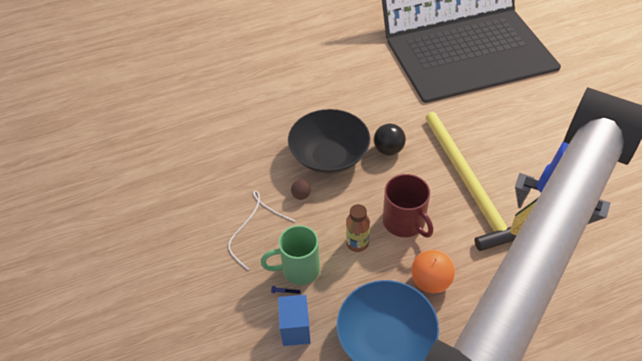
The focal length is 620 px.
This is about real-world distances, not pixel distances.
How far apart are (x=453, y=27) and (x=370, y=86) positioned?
28.8cm

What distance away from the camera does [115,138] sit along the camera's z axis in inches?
53.15

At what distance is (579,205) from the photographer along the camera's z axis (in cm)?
61.7

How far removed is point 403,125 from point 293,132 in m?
0.246

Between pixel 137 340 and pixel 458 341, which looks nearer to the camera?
pixel 458 341

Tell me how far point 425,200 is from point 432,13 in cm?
58.2

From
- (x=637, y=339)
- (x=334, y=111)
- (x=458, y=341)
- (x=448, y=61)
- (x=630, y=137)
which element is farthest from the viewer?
(x=448, y=61)

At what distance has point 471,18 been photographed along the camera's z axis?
1551mm

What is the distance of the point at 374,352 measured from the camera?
3.353 ft

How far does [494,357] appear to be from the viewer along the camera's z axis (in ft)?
1.649

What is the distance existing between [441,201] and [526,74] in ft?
1.391

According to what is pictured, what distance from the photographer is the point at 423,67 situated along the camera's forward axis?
144.4cm

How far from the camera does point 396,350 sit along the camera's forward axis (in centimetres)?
102.3

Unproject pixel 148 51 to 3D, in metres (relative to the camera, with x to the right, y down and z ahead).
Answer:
(-0.428, -0.320, 1.531)

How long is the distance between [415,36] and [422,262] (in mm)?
677

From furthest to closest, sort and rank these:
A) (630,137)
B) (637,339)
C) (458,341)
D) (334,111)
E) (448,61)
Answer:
1. (448,61)
2. (334,111)
3. (637,339)
4. (630,137)
5. (458,341)

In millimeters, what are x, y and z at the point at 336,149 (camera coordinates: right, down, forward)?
(33, -66, 1305)

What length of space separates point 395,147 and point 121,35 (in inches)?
31.36

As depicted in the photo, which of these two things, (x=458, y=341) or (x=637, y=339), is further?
(x=637, y=339)

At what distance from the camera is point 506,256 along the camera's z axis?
588mm

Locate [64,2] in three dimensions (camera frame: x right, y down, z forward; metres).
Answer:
(-0.697, -0.483, 1.673)

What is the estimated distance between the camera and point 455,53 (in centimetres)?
147.1

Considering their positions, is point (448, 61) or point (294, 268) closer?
point (294, 268)
